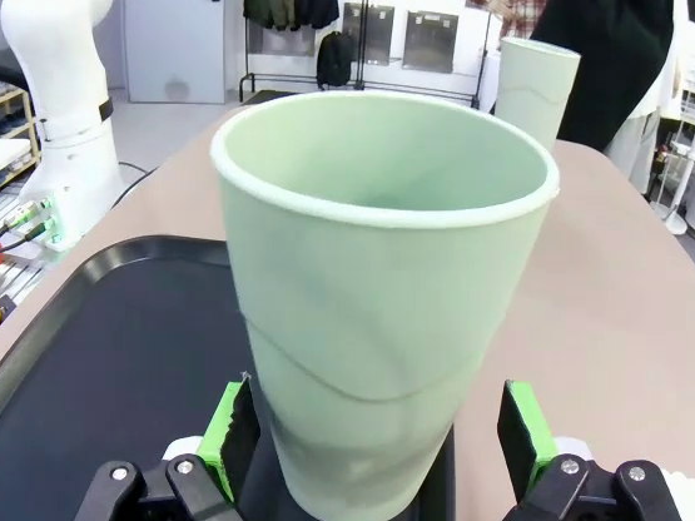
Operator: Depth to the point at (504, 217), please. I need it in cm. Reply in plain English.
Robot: Along the camera's viewing axis, the point at (504, 217) is 8.1 cm out.
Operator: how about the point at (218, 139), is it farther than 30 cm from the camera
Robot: No
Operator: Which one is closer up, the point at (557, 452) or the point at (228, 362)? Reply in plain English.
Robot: From the camera's viewpoint, the closer of the point at (557, 452) and the point at (228, 362) is the point at (557, 452).
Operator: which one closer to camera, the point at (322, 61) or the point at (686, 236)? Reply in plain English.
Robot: Between the point at (322, 61) and the point at (686, 236), the one more in the foreground is the point at (686, 236).
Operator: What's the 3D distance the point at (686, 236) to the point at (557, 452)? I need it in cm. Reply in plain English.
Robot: Taking depth into account, the point at (686, 236) and the point at (557, 452) are 293.6 cm apart.
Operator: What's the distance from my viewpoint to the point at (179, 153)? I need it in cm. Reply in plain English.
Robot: The depth of the point at (179, 153) is 51.2 cm.
